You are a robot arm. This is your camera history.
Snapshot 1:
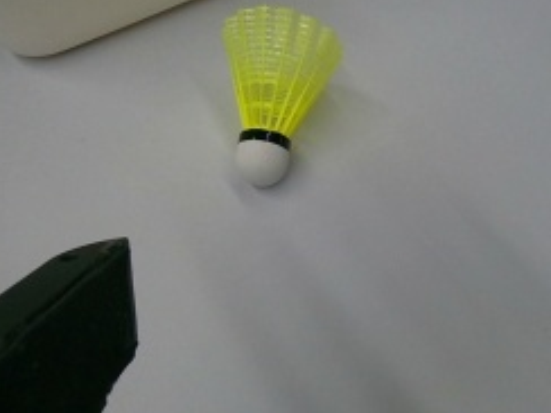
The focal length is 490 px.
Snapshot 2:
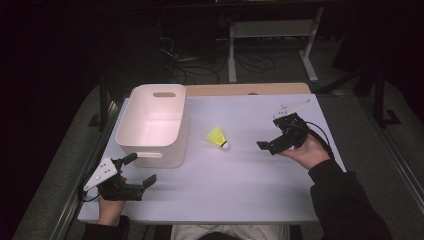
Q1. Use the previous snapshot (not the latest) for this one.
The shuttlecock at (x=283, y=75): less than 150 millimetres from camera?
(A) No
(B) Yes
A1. A

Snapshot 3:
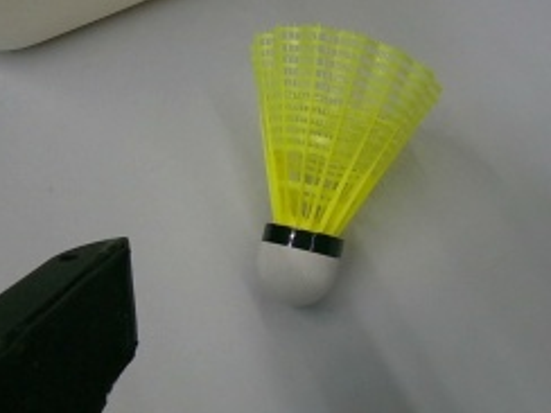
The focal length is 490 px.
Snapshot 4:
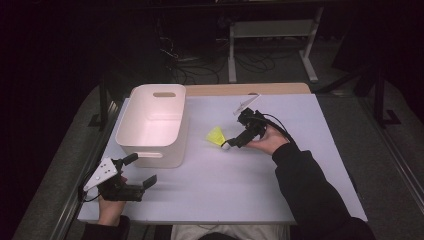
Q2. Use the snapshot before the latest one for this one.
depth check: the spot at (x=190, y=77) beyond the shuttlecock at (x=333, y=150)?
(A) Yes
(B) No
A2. A

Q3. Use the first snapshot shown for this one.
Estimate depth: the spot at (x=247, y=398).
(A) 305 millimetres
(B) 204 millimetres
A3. B

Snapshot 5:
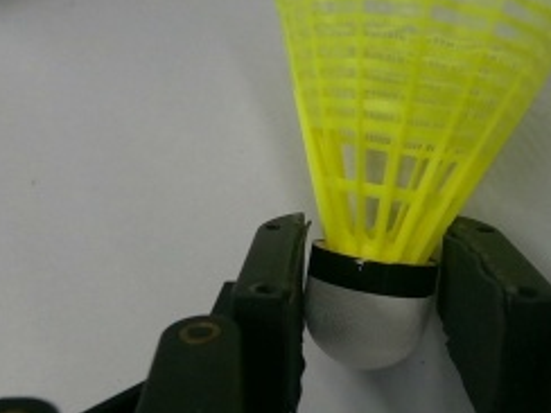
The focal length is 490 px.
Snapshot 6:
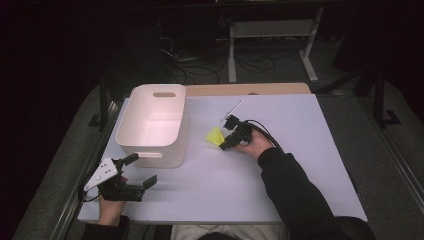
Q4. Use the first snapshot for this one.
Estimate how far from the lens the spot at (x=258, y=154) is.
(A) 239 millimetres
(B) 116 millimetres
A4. A

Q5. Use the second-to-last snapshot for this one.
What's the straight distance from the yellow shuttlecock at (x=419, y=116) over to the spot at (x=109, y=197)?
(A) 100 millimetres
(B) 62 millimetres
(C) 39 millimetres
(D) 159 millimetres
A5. A

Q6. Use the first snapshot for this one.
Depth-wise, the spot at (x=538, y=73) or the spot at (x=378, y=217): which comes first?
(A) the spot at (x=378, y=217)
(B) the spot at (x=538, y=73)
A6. A

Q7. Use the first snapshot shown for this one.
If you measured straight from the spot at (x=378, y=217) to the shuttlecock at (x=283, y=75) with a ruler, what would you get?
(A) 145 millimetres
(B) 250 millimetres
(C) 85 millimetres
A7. C

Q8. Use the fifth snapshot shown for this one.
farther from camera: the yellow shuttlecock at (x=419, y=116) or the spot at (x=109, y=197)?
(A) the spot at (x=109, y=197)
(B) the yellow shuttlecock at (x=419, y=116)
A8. A

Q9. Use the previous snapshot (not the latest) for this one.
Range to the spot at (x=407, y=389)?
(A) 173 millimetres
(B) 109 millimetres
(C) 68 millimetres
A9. B

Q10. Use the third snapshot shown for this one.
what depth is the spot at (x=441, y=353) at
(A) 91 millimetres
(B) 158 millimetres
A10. B

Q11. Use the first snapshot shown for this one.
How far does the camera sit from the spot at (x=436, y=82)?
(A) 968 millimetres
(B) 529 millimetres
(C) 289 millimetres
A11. C

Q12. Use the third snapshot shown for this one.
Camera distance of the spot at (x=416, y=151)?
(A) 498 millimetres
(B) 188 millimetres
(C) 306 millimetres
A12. B

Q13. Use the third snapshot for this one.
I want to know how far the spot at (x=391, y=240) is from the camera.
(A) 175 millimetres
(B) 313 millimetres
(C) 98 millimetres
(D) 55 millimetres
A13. A

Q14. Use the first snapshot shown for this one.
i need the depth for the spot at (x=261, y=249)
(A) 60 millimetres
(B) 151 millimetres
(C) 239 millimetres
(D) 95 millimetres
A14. C

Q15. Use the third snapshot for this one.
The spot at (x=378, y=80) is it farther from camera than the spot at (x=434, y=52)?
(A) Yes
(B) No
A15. B

